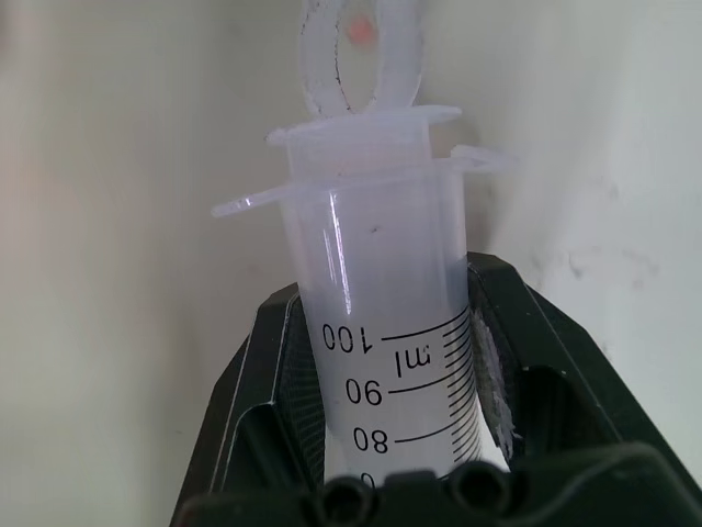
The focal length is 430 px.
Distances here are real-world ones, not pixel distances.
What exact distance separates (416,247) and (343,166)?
1.9cm

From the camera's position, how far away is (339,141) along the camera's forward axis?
7.4 centimetres

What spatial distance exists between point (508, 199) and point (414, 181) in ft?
0.114

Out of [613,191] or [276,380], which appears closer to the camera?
[276,380]

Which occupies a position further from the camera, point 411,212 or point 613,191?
point 613,191

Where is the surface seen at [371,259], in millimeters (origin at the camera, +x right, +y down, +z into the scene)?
(4, -1, 74)

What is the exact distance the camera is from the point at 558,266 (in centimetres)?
10.1

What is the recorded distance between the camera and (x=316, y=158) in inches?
2.96

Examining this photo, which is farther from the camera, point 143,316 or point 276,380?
point 143,316

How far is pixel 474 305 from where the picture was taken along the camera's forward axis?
81 millimetres

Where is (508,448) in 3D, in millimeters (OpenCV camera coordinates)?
(25, 29, 67)

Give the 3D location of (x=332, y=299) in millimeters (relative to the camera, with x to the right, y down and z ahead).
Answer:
(-2, 6, 77)

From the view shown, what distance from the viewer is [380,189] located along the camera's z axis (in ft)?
0.235

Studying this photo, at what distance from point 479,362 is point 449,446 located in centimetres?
1.8

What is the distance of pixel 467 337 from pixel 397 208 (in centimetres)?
2.9

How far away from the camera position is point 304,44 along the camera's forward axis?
0.079 m

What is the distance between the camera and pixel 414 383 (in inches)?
3.11

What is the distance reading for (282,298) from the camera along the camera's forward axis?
0.269 feet

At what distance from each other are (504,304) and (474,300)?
12 millimetres

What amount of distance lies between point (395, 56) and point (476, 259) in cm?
4.0

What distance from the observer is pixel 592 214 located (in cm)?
10.0
